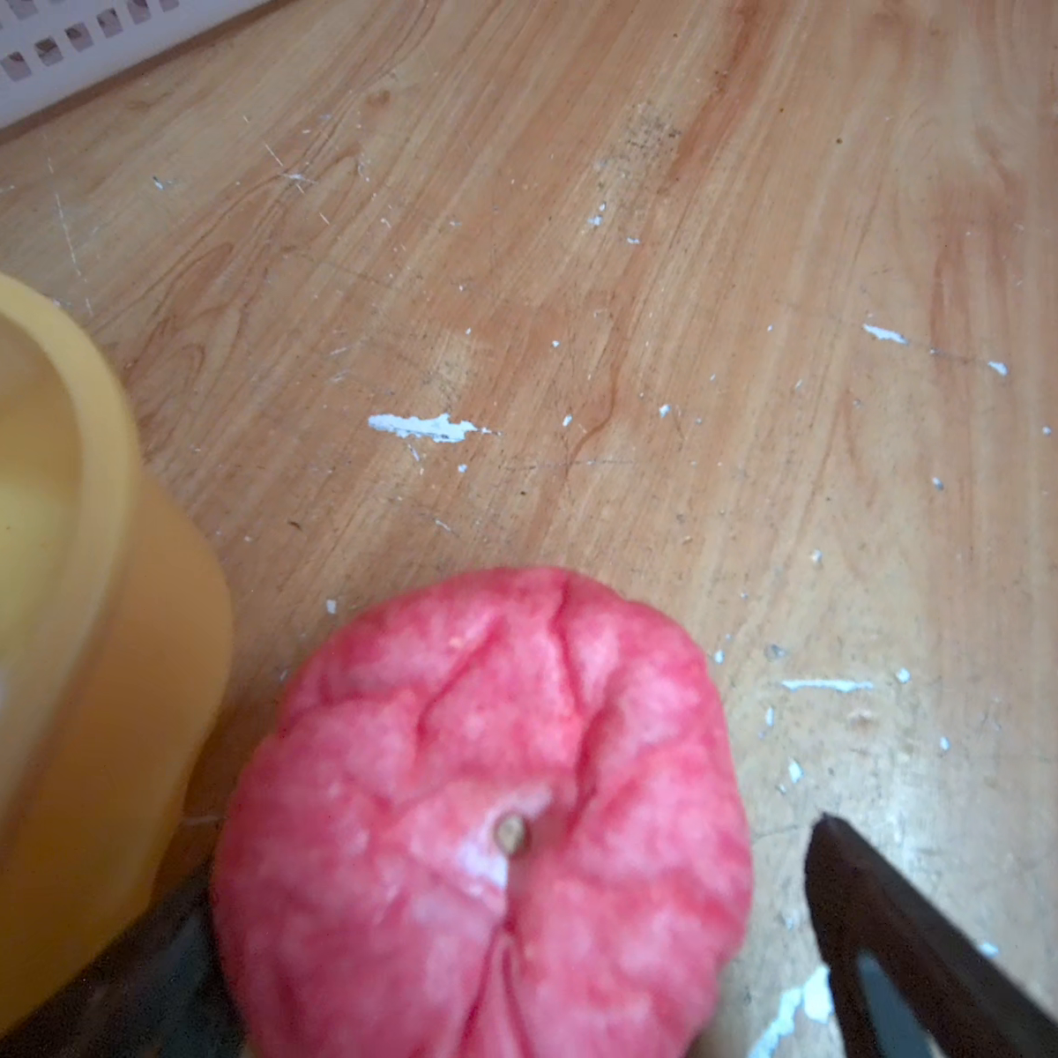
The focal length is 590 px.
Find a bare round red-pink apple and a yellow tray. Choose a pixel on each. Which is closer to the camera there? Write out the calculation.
Bare round red-pink apple: pixel (482, 857), depth ≈ 7.2 cm
Yellow tray: pixel (12, 600), depth ≈ 13.1 cm
Depths: 7.2 < 13.1
Closer: bare round red-pink apple
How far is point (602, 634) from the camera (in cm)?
8.7
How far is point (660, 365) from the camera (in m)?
0.172
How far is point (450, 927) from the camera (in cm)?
6.7
